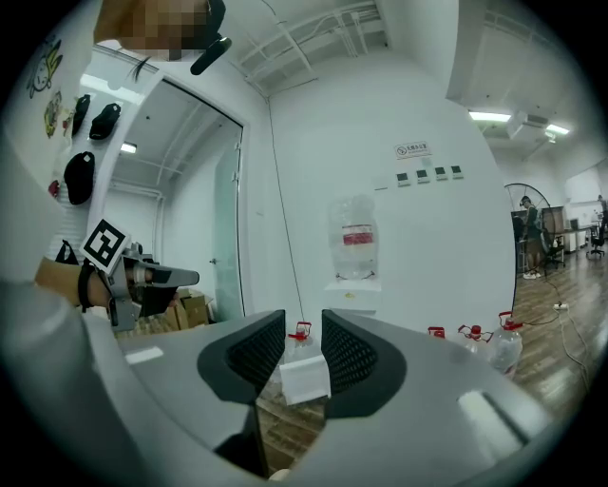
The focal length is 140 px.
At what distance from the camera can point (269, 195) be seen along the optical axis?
128.9 centimetres

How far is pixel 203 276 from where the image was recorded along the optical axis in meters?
1.812

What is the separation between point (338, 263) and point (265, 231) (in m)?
0.773

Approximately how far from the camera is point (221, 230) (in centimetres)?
152.5

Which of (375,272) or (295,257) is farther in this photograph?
(295,257)

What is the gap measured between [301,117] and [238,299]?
1775 mm

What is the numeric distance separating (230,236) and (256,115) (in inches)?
54.53

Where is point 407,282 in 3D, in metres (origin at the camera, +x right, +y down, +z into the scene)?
(0.647, 0.262, 0.770)

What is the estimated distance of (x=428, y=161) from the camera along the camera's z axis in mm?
704

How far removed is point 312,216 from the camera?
1.085 metres

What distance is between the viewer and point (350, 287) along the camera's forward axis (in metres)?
0.688

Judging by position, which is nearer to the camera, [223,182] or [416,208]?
[416,208]

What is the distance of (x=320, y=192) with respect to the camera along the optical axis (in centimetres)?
105.9

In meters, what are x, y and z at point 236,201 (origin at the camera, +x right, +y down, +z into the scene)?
(-0.552, -0.326, 1.086)

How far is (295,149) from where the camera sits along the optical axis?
3.879 feet

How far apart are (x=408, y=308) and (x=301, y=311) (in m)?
0.783

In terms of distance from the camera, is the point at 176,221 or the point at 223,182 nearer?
the point at 223,182
